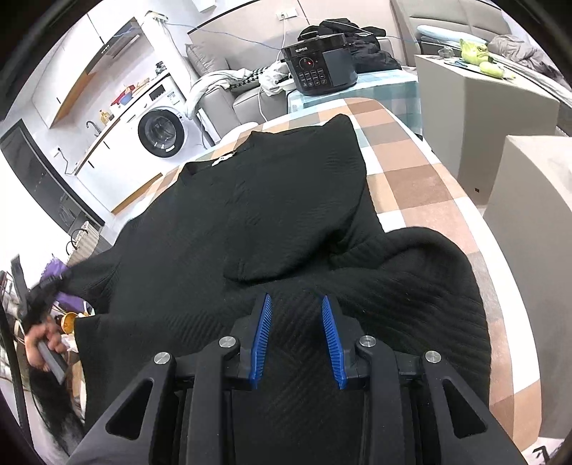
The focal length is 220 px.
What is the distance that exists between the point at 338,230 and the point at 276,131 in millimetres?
375

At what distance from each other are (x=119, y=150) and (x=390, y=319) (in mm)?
2898

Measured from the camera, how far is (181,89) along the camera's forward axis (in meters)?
1.395

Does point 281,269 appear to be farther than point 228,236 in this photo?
No

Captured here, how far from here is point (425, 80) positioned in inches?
20.49

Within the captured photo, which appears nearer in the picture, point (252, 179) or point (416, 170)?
point (416, 170)

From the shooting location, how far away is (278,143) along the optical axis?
1.263 feet

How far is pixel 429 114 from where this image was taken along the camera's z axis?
61.8 centimetres

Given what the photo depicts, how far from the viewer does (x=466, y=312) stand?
100mm

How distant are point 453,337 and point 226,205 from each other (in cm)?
32.5

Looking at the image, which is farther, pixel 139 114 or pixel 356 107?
pixel 139 114

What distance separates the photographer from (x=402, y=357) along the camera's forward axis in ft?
0.231

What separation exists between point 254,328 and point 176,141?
227.0cm

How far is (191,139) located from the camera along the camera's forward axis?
1.843 metres

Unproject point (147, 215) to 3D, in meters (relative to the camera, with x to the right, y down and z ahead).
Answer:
(-0.355, -0.073, 0.439)

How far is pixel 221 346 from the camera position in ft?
0.245

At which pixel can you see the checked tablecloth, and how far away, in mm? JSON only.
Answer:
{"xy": [422, 186], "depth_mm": 228}

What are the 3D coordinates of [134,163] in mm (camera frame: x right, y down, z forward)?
(-1891, -977, 1945)
